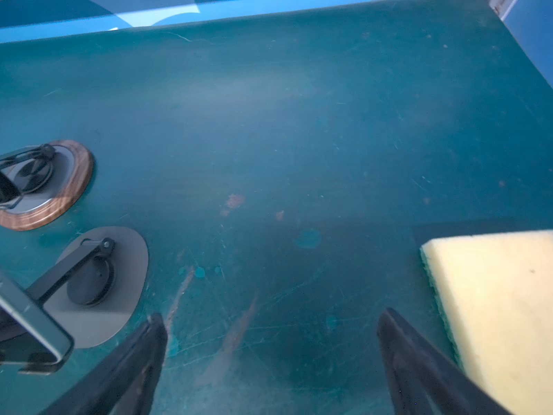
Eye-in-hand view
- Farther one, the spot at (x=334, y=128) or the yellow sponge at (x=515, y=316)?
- The spot at (x=334, y=128).
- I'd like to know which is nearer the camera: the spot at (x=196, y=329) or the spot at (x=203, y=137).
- The spot at (x=196, y=329).
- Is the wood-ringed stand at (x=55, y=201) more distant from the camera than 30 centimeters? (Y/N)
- N.
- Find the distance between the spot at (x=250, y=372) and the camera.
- Approx. 15.2 centimeters.
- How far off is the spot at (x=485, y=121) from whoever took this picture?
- Approx. 21.3 centimeters.
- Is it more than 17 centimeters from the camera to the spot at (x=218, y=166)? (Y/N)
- Y.
